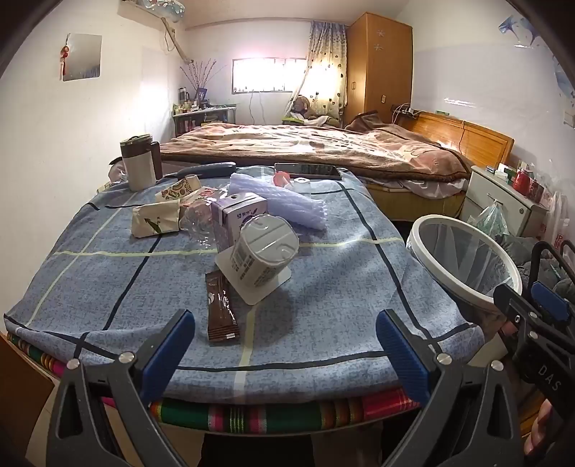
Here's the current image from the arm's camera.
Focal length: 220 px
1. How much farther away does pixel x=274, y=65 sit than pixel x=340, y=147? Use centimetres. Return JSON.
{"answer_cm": 103.1}
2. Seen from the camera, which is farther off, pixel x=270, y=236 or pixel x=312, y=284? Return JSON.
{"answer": "pixel x=312, y=284"}
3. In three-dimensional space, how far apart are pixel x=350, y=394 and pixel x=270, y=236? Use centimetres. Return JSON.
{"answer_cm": 13.2}
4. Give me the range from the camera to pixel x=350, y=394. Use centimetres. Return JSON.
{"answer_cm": 11.8}
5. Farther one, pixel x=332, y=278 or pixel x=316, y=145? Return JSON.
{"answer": "pixel x=316, y=145"}
